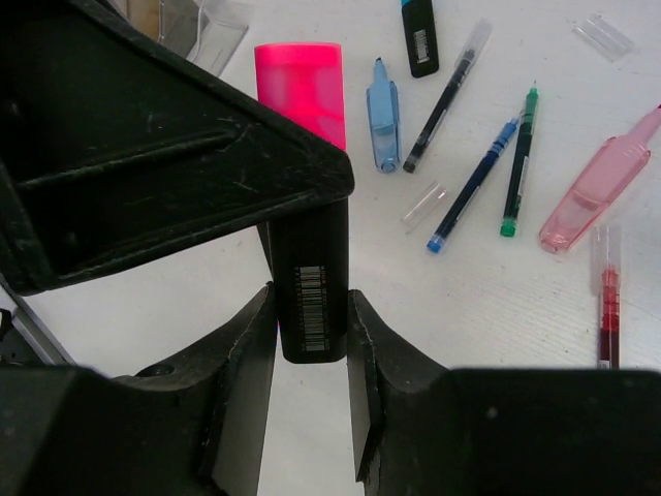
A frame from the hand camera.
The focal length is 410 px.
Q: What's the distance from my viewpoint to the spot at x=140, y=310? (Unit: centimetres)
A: about 41.9 centimetres
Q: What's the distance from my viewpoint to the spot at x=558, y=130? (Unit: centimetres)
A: about 28.6 centimetres
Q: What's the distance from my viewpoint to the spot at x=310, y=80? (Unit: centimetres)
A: about 11.5 centimetres
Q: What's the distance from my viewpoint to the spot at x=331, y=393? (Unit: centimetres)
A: about 30.4 centimetres
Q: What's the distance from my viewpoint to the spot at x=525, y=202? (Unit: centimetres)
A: about 28.2 centimetres
